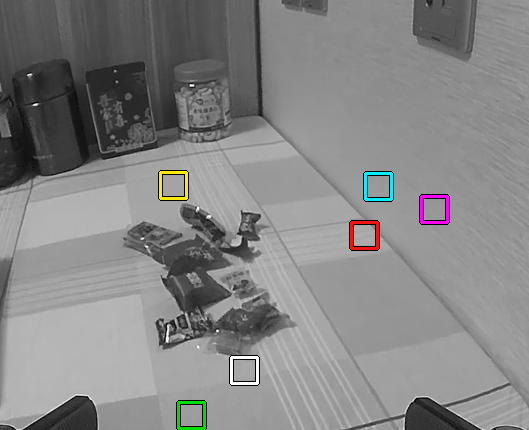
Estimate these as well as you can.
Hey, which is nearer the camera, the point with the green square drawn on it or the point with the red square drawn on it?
Closer: the point with the green square drawn on it
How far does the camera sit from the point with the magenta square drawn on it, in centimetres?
I'd estimate 46.6 centimeters.
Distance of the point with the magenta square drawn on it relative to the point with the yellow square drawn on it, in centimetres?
Straight line: 40.9 centimeters.
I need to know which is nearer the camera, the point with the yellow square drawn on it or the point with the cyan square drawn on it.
The point with the cyan square drawn on it sits closer.
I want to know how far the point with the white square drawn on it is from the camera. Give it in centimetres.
Looks like 39.7 centimeters.
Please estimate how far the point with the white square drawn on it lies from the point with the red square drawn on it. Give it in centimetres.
approx 25.7 centimeters
